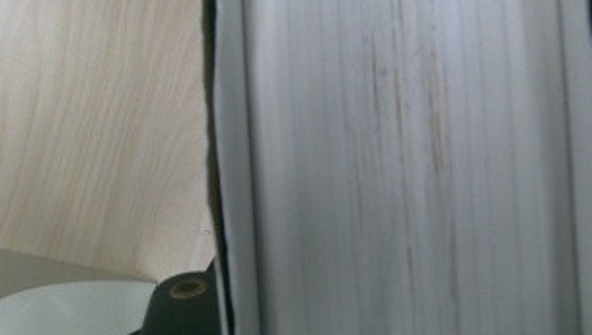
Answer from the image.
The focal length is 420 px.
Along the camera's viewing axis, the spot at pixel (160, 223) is 268 mm out.
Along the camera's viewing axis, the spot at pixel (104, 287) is 259 mm out.
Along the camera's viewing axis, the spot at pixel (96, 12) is 294 mm out.
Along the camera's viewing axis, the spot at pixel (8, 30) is 301 mm out.
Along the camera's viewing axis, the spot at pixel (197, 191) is 267 mm out.
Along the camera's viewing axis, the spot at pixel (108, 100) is 284 mm out.
